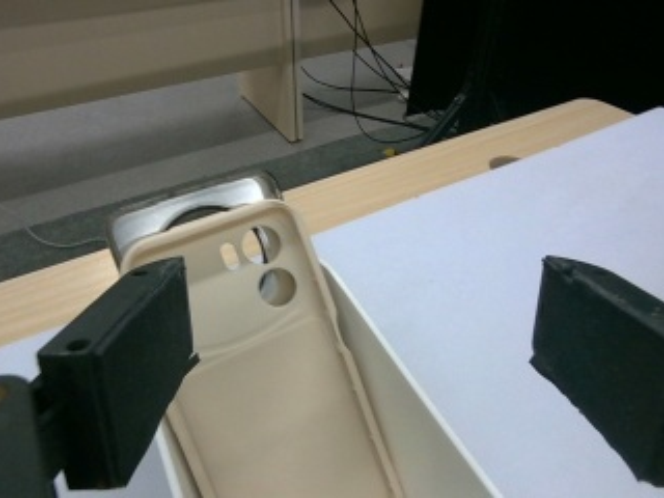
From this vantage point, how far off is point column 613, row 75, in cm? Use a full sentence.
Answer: From the viewpoint of this photo, point column 613, row 75 is 112.4 cm away.
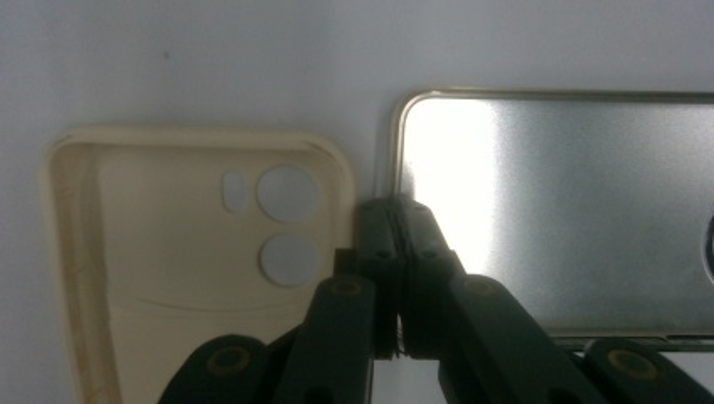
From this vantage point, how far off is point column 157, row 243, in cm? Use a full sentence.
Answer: From the viewpoint of this photo, point column 157, row 243 is 11.0 cm away.
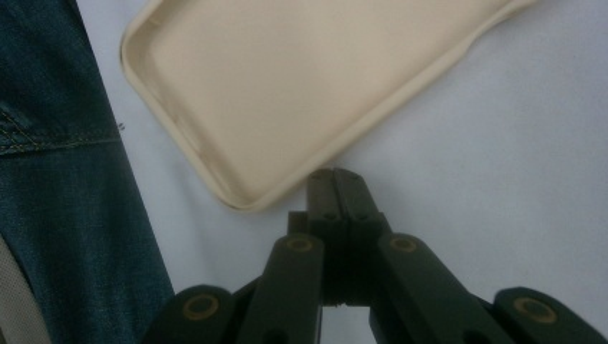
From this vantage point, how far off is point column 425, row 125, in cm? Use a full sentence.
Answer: From the viewpoint of this photo, point column 425, row 125 is 10.2 cm away.
